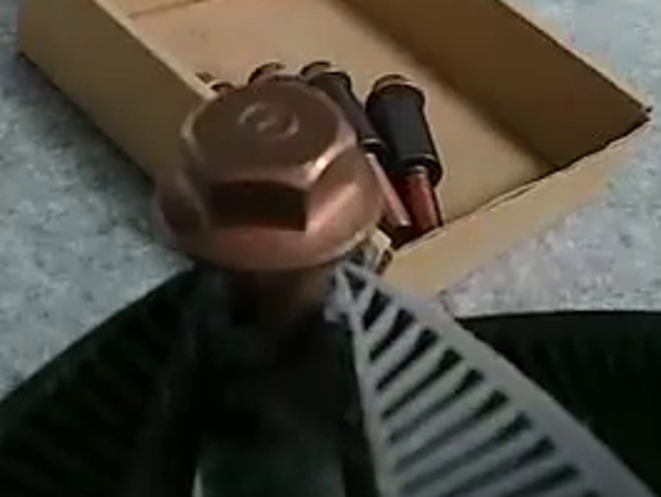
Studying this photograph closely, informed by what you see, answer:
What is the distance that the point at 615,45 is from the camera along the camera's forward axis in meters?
0.461

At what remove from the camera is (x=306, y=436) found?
0.119 m

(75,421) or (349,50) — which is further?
(349,50)

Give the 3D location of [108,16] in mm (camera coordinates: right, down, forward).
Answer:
(-59, -62, 292)

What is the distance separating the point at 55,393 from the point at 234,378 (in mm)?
19

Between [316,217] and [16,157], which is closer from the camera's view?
[316,217]

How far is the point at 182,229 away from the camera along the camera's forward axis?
0.114m

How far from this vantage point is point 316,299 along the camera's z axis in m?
0.121

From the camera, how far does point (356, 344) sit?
11.5 centimetres

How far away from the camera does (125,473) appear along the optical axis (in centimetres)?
10.1

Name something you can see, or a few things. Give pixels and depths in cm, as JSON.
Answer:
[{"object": "bolt", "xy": [267, 172], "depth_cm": 11.0}]

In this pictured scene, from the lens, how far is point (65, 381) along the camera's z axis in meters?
0.113

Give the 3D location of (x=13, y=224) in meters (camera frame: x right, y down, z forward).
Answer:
(-0.079, -0.006, 0.278)

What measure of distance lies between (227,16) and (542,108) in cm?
11.4

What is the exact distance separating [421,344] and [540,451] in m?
0.020

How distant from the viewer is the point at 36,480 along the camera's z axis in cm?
10.0

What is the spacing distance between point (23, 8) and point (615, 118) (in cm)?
18.9

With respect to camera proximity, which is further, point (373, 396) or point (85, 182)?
point (85, 182)
